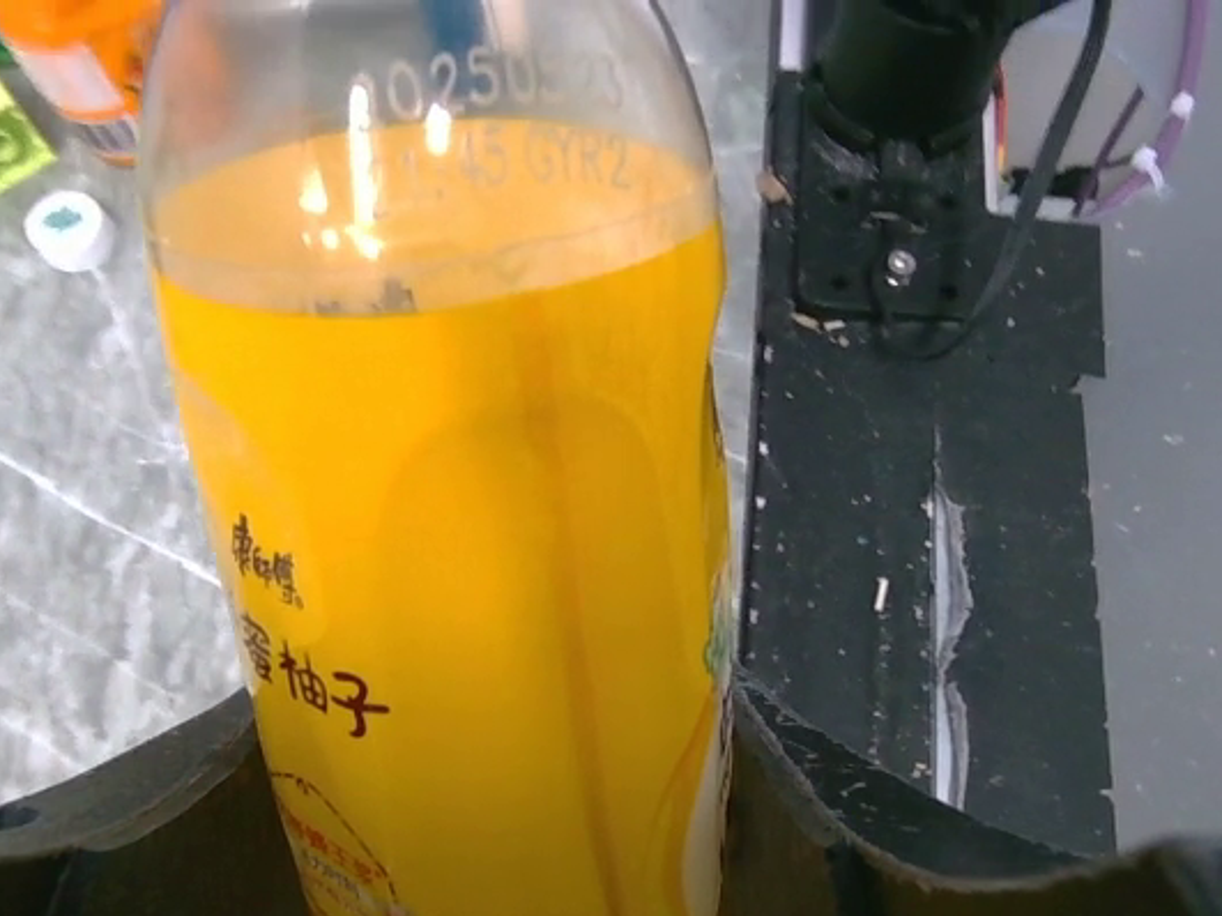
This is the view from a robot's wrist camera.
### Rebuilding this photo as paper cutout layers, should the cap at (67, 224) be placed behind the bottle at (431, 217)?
yes

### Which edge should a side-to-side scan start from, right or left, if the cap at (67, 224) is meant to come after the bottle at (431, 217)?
right

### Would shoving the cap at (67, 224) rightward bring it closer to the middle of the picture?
yes

